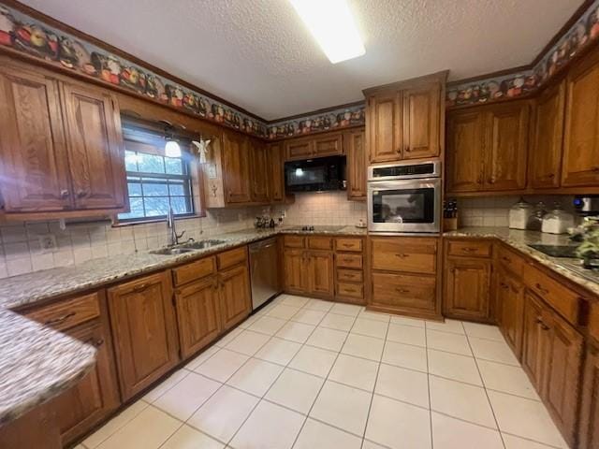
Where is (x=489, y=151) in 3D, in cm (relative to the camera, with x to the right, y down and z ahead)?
(196, -76, 256)

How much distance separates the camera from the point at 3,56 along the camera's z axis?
1359 millimetres

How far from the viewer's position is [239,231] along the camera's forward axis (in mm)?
3486

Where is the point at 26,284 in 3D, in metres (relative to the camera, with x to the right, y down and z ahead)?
(-1.55, 0.34, 1.41)

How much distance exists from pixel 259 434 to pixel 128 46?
274 centimetres

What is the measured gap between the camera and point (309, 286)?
10.7 ft

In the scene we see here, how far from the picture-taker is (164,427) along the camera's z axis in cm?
150

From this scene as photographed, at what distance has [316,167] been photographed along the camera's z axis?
3309 mm

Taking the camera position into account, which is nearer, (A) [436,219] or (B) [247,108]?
(A) [436,219]

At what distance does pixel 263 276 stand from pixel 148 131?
1.95 m

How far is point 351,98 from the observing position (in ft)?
9.69

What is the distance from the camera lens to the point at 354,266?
3.00 meters

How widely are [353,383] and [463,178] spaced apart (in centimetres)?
232

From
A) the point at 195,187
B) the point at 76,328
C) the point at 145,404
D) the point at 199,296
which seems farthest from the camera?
the point at 195,187

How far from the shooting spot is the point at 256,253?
290 cm

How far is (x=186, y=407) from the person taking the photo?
163cm

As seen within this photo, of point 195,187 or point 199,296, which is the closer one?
point 199,296

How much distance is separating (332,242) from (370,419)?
1.84m

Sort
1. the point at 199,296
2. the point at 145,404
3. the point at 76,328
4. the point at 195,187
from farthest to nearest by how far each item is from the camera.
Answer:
the point at 195,187, the point at 199,296, the point at 145,404, the point at 76,328

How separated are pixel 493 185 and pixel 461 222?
0.54m

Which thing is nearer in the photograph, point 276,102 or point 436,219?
point 436,219

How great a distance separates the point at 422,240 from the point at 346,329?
1.20 metres

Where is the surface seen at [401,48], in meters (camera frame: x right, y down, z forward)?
(0.81, -1.39, 1.96)
